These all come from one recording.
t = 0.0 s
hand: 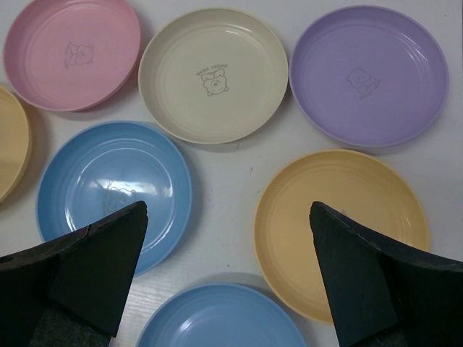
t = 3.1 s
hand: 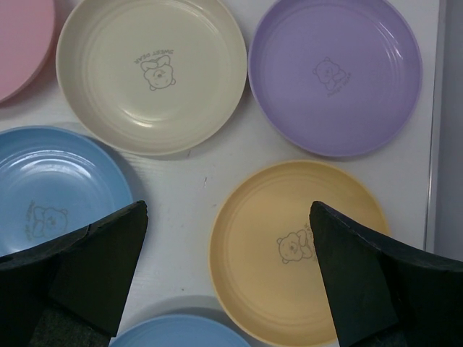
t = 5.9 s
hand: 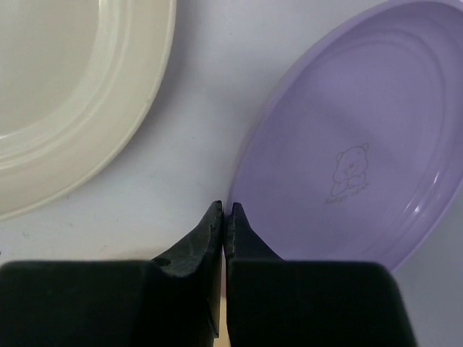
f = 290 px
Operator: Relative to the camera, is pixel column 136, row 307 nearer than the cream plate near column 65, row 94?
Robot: Yes.
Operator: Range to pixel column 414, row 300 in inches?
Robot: The scene depth at pixel column 414, row 300 is 10.2 inches.
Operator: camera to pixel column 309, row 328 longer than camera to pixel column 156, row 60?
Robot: No.
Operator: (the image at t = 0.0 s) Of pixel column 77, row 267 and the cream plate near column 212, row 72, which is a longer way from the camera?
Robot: In terms of distance to the camera, between pixel column 77, row 267 and the cream plate near column 212, row 72 the larger belongs to the cream plate near column 212, row 72.
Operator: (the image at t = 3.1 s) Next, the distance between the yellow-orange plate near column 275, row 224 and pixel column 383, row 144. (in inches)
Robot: The yellow-orange plate near column 275, row 224 and pixel column 383, row 144 are 5.9 inches apart.
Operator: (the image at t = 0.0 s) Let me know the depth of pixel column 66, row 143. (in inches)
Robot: Pixel column 66, row 143 has a depth from the camera of 14.2 inches.
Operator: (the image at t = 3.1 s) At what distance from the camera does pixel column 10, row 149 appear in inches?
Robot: The estimated depth of pixel column 10, row 149 from the camera is 11.6 inches.
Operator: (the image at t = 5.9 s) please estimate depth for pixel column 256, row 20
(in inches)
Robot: Pixel column 256, row 20 has a depth from the camera of 5.6 inches.
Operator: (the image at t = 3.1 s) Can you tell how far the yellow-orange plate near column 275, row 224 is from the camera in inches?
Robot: The yellow-orange plate near column 275, row 224 lies at roughly 12.6 inches from the camera.
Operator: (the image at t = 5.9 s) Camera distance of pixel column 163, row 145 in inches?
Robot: The estimated depth of pixel column 163, row 145 from the camera is 6.1 inches.
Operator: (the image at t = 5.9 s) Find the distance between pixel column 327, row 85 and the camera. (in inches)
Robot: The range from the camera to pixel column 327, row 85 is 5.6 inches.
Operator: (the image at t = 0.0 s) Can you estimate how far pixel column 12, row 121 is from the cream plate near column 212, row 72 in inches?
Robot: Measured in 3D, the distance from the cream plate near column 212, row 72 to pixel column 12, row 121 is 11.6 inches.
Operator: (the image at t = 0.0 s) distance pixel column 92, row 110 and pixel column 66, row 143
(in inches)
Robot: The straight-line distance between pixel column 92, row 110 and pixel column 66, row 143 is 2.5 inches.
